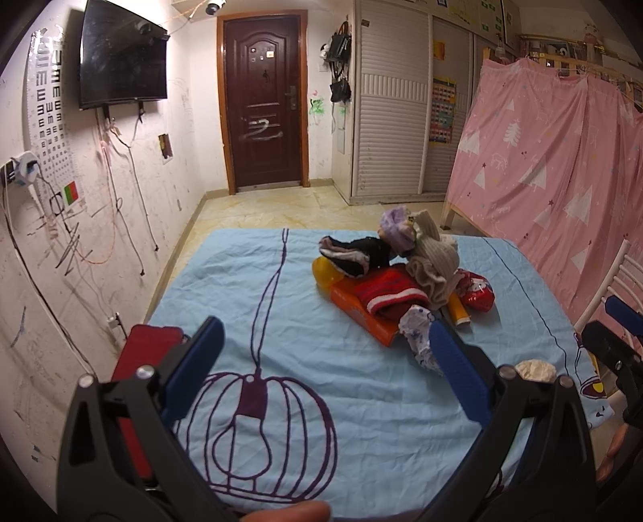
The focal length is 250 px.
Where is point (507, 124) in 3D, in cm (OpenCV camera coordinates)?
(121.6, -86.6, 115.2)

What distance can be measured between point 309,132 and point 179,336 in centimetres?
257.4

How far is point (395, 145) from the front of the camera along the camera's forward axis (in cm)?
205.4

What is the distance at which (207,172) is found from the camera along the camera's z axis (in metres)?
2.371

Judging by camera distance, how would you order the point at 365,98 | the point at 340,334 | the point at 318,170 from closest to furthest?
1. the point at 340,334
2. the point at 365,98
3. the point at 318,170

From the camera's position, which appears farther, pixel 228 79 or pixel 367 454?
pixel 228 79

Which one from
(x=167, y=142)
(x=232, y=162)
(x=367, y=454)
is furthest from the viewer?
(x=232, y=162)

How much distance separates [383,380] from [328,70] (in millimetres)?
2683

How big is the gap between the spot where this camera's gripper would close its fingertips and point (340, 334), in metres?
0.125

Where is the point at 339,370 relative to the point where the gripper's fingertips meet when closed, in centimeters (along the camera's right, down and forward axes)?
(1.3, 7.2, 7.7)

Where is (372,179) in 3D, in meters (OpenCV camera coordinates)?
(0.434, -0.687, 2.207)

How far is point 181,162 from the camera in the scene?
68.93 inches

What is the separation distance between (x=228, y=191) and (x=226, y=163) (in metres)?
0.324

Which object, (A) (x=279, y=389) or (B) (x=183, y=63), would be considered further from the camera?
(B) (x=183, y=63)

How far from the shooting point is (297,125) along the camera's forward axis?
234.6cm

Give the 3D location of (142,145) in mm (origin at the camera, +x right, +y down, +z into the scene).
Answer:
(-1084, -641, 1060)

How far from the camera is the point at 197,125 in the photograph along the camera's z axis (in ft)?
6.700

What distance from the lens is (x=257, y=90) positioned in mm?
2052

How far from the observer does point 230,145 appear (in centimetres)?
230.2

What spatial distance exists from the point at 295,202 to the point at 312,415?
2.307 m

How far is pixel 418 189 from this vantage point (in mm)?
2372

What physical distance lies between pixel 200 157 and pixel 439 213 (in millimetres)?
2511

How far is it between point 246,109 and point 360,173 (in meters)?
1.354

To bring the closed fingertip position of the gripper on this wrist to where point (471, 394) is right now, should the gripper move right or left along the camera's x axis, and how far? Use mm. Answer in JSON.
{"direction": "right", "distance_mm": 50}

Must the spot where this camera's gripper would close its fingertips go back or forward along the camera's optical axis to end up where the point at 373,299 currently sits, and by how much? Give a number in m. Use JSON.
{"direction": "forward", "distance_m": 0.096}

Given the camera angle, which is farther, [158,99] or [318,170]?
[318,170]

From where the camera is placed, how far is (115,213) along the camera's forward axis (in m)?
0.838
